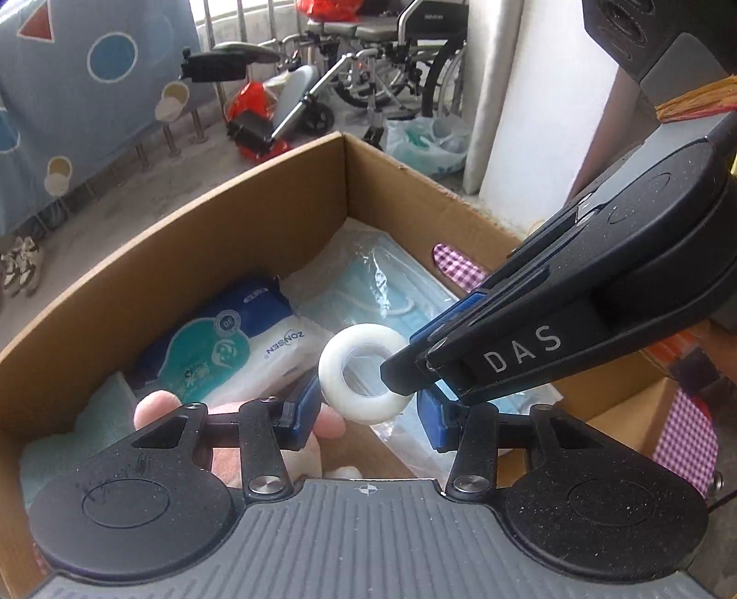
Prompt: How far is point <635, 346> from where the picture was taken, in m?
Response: Point <635, 346> sits about 0.044 m away.

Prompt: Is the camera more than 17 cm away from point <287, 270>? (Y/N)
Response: Y

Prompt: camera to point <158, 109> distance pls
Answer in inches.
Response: It's roughly 40.6 in from the lens.

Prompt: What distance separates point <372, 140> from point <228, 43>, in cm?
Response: 53.9 cm

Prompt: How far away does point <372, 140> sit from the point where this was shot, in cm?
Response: 96.8 cm or so.

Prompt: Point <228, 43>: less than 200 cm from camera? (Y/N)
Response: Y

